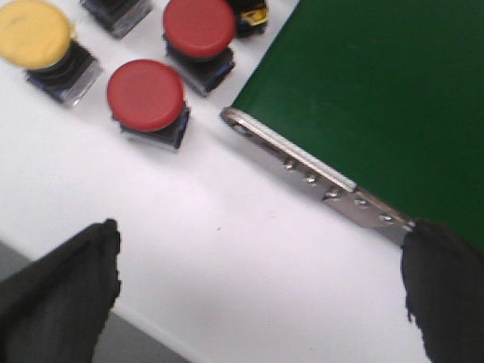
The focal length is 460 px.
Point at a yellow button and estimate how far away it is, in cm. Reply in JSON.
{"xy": [29, 29], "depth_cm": 23.0}
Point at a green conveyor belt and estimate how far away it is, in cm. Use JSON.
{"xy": [401, 73], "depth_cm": 25.9}
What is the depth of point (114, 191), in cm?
29.2
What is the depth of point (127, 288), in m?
0.282
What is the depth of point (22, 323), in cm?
7.0
